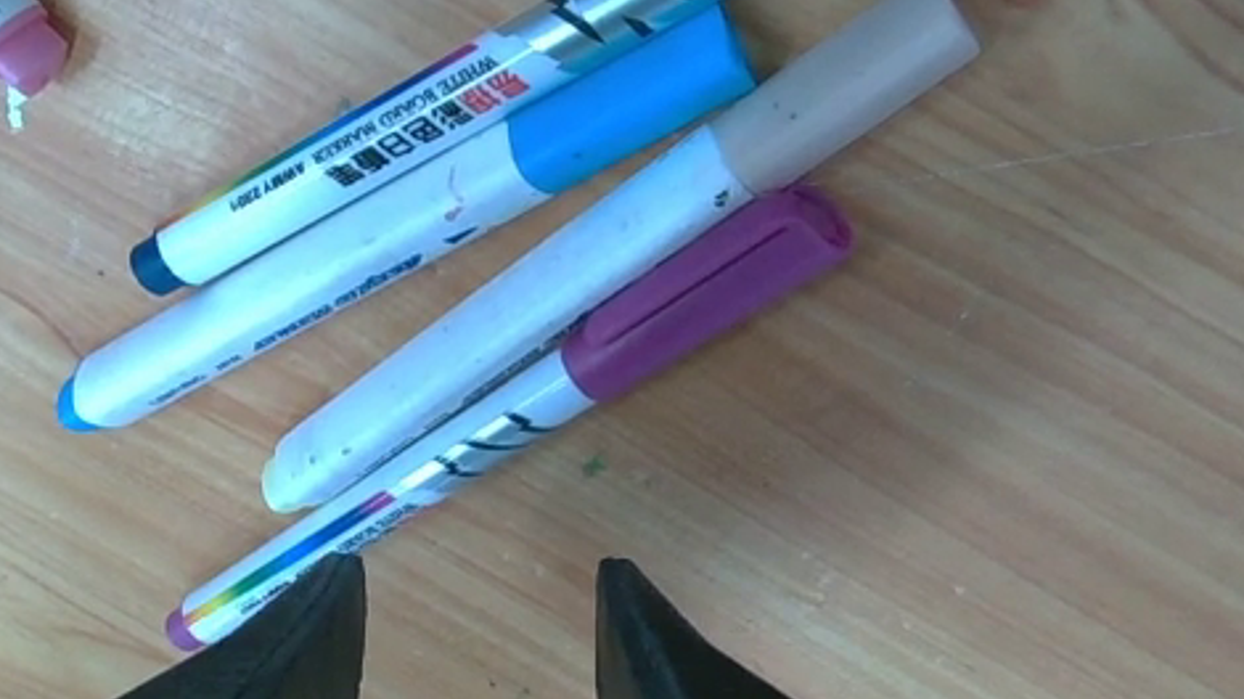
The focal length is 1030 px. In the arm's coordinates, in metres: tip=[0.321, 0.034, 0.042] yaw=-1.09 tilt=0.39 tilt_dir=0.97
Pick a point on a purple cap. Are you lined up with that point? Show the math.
Purple cap: pixel (790, 236)
Where the gripper would land: (515, 484)
Gap right in the image ≈ 0.038 m
Gap up in the image ≈ 0.050 m
Image right, in the arm's axes = (cos(yaw), sin(yaw)) = (cos(-1.09), sin(-1.09)) = (0.462, -0.887)
Image up, in the arm's axes = (-sin(yaw), cos(yaw)) = (0.887, 0.462)
Move = gap right · image right + gap up · image up = 0.038 · (0.462, -0.887) + 0.050 · (0.887, 0.462) = (0.062, -0.011) m
Target = tip + move = (0.321, 0.034) + (0.062, -0.011) = (0.383, 0.023) m
Distance to move = √(0.062² + (-0.011)²) = 0.063 m
Lined up (within 0.02 m)? 0.063 ≥ 0.02, so no
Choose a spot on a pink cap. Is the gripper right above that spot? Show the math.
Pink cap: pixel (27, 56)
Where the gripper would land: (515, 484)
Gap right in the image ≈ -0.067 m
Gap up in the image ≈ 0.066 m
Image right, in the arm's axes = (cos(yaw), sin(yaw)) = (cos(-1.09), sin(-1.09)) = (0.462, -0.887)
Image up, in the arm's axes = (-sin(yaw), cos(yaw)) = (0.887, 0.462)
Move = gap right · image right + gap up · image up = -0.067 · (0.462, -0.887) + 0.066 · (0.887, 0.462) = (0.028, 0.090) m
Target = tip + move = (0.321, 0.034) + (0.028, 0.090) = (0.349, 0.124) m
Distance to move = √(0.028² + 0.090²) = 0.094 m
Lined up (within 0.02 m)? 0.094 ≥ 0.02, so no
